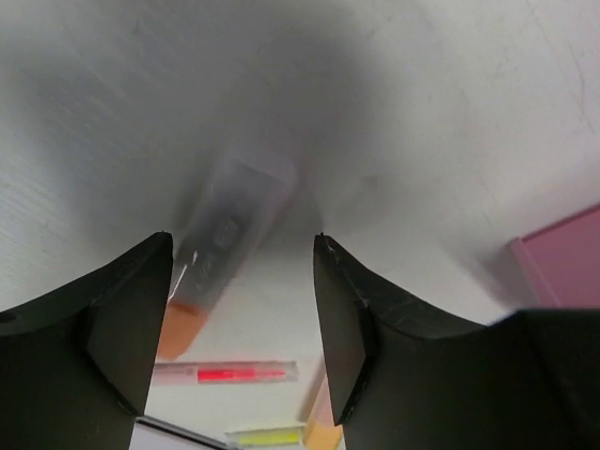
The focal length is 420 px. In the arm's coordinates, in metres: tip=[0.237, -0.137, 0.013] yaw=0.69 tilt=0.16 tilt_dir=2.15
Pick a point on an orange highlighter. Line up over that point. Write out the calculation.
Orange highlighter: at (251, 187)
Going straight down, the gripper lands at: (241, 233)
Offset right in the image ≈ 0.004 m
Offset up in the image ≈ 0.022 m
Image right, in the arm's axes = (cos(yaw), sin(yaw)) = (cos(0.69), sin(0.69)) = (0.771, 0.637)
Image up, in the arm's axes = (-sin(yaw), cos(yaw)) = (-0.637, 0.771)
Move = offset right × image right + offset up × image up = 0.004 × (0.771, 0.637) + 0.022 × (-0.637, 0.771) = (-0.011, 0.020) m
New position = tip + move = (0.237, -0.137) + (-0.011, 0.020) = (0.226, -0.117) m
Length of the move = √((-0.011)² + 0.020²) = 0.023 m
Lined up to begin with (within 0.02 m)? 0.023 ≥ 0.02, so no
